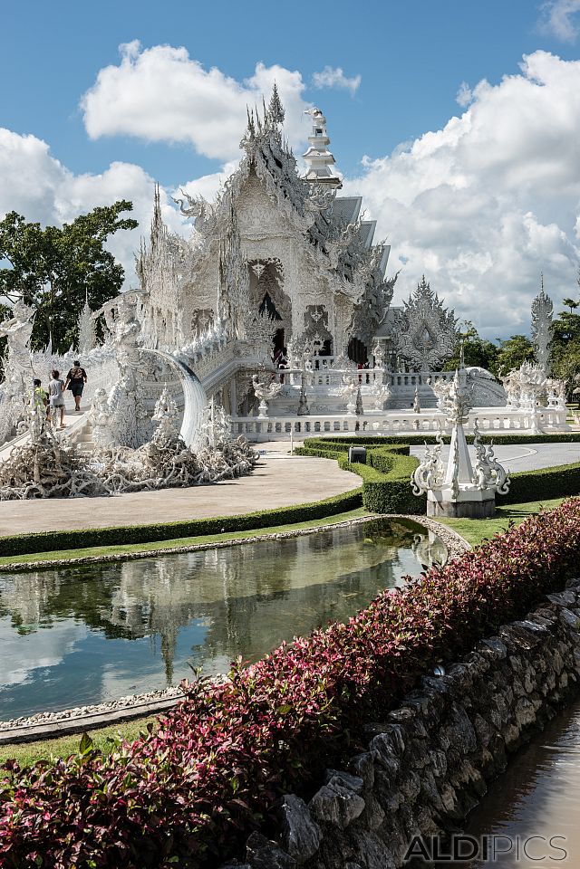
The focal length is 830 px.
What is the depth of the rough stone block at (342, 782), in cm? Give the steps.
Endpoints: (326, 776), (363, 786)
True span: about 16.0 cm
Span in the image = sqrt((363 - 326)^2 + (786 - 776)^2) = 38 px
Distance = focal length * true span / span in the image = 830 * 16.0 / 38 = 349.5 cm
